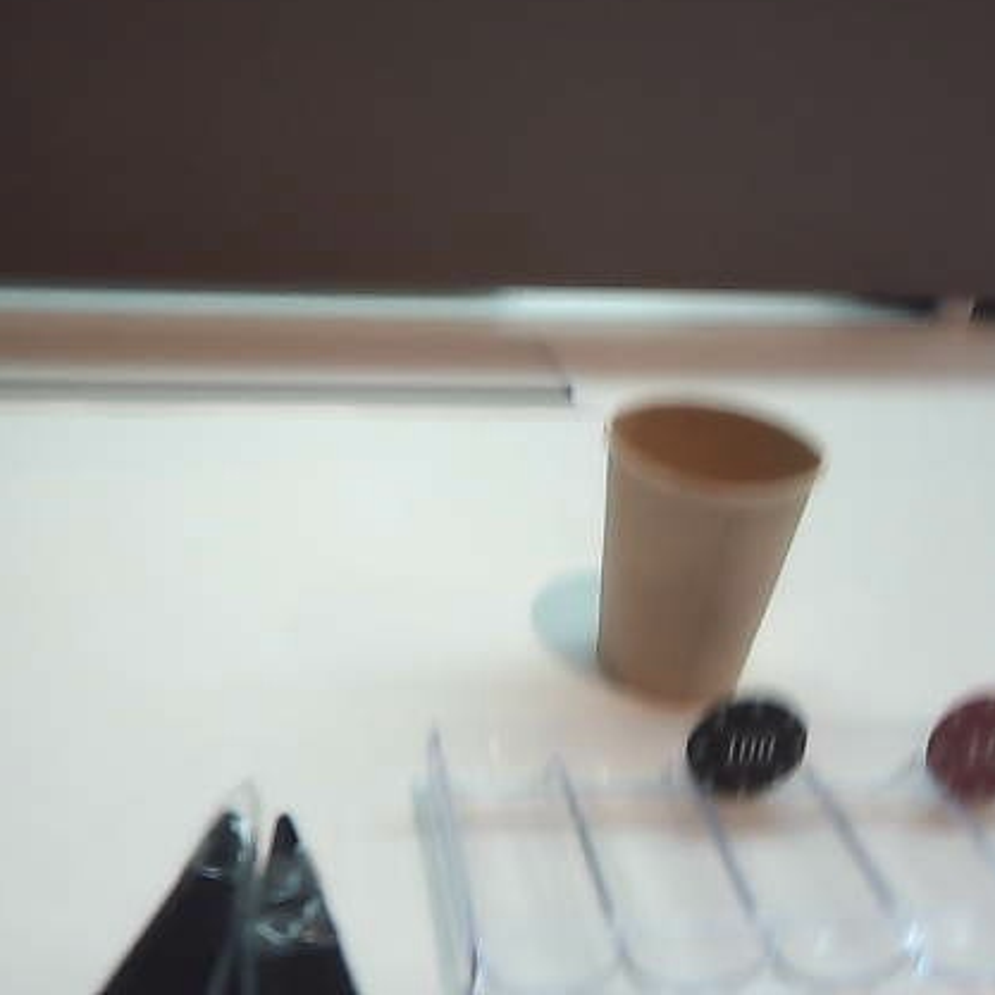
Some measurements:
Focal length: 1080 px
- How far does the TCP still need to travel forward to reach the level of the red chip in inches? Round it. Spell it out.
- eight inches
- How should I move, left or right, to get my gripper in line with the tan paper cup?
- right
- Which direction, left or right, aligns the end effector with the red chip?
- right
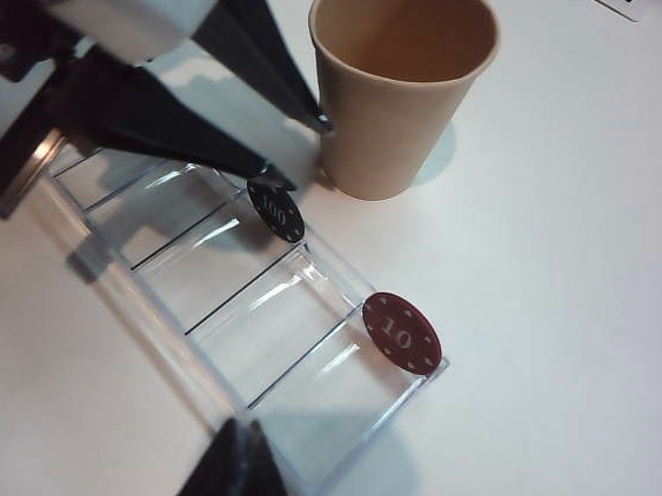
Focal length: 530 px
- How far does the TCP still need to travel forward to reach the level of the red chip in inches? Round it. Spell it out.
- four inches
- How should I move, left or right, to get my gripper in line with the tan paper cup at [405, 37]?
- right
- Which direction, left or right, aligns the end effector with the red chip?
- right
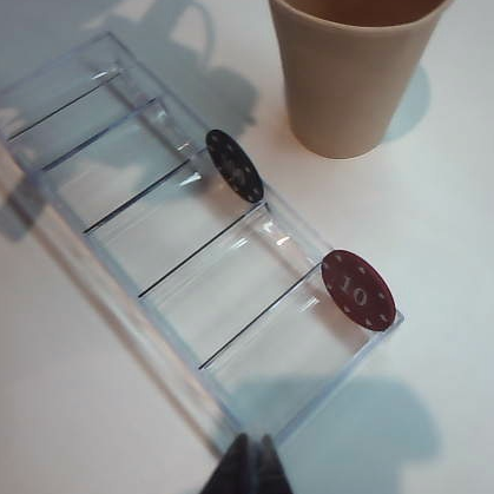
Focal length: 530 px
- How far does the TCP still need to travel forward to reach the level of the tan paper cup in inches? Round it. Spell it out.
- eight inches
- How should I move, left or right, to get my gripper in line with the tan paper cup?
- right
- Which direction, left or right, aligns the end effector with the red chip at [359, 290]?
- right
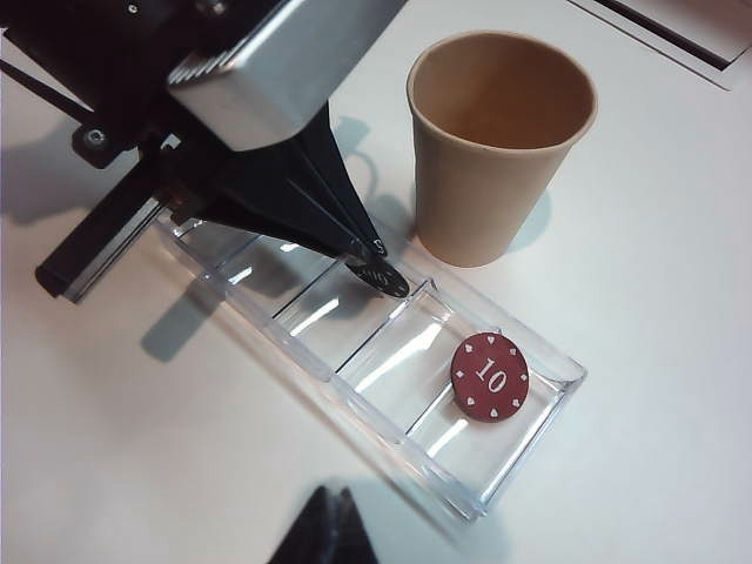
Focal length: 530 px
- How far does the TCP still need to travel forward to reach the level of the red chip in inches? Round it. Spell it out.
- five inches
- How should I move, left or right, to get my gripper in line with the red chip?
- right
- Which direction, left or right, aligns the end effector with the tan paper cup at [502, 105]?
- right
